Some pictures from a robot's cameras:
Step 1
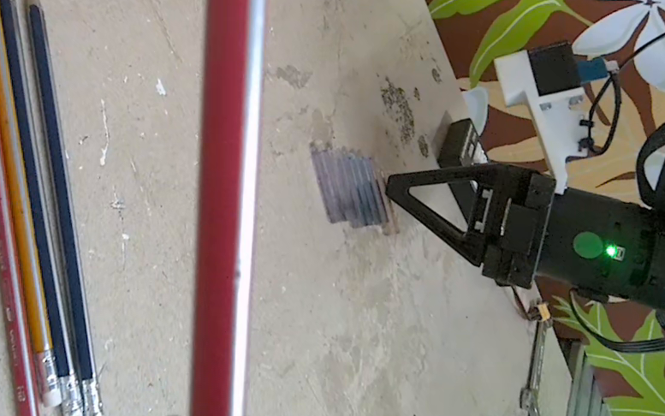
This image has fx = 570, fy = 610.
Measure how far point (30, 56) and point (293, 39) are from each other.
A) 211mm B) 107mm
A
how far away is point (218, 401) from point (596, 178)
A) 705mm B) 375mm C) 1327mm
A
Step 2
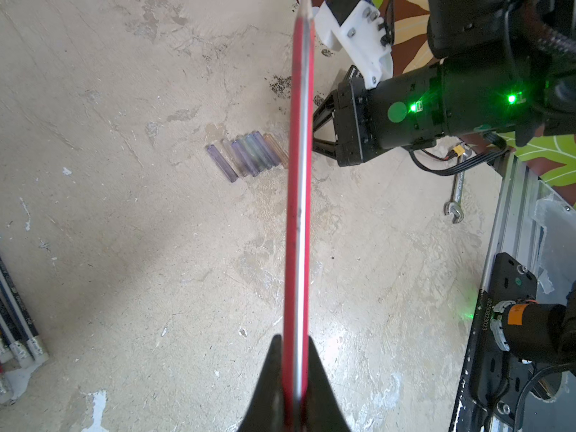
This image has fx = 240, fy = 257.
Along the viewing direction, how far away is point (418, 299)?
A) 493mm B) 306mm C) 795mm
B
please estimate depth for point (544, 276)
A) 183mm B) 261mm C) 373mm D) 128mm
C
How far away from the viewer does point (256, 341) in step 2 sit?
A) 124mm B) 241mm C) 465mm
B
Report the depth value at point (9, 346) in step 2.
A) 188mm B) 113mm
A
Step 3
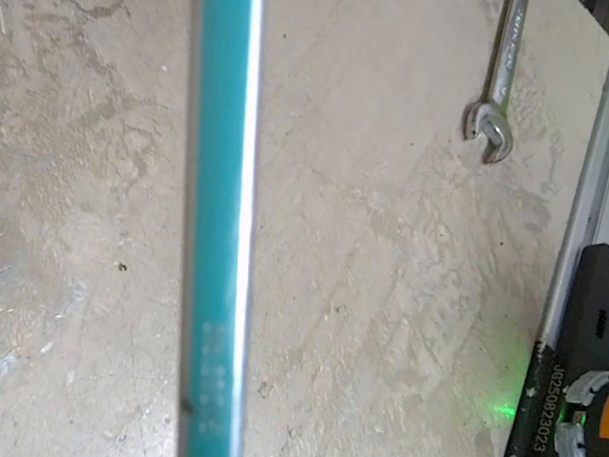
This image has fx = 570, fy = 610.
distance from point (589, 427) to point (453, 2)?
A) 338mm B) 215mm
B
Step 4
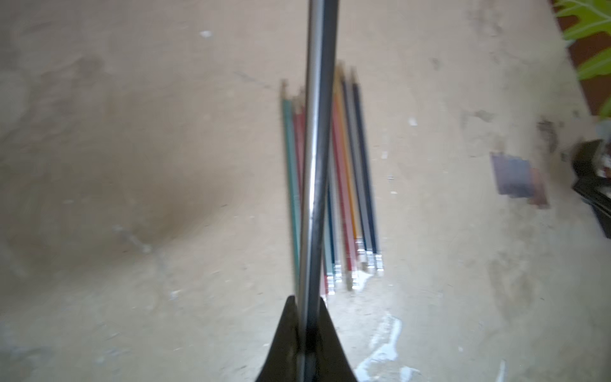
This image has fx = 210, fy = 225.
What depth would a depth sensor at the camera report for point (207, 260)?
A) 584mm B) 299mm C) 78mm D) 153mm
D
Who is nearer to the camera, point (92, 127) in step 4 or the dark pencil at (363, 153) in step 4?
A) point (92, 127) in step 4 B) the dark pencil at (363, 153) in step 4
A
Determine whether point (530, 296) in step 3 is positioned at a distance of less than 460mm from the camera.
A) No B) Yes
B
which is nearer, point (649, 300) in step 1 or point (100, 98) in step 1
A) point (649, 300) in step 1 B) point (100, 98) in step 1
B
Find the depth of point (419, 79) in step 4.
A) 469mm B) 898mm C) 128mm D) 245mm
D
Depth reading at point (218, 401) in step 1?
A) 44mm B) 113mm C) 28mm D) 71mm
D
